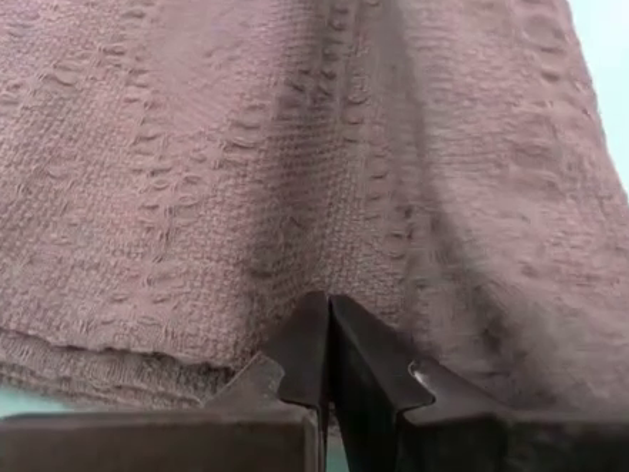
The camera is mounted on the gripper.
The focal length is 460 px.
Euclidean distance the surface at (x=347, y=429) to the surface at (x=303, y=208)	5.7 cm
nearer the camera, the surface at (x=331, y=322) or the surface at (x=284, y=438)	the surface at (x=284, y=438)
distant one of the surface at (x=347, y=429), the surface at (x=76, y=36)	the surface at (x=76, y=36)
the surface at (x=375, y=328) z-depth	8.7 cm
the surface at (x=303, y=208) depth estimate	12.2 cm
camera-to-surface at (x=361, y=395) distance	7.6 cm
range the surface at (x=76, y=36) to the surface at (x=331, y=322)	12.9 cm
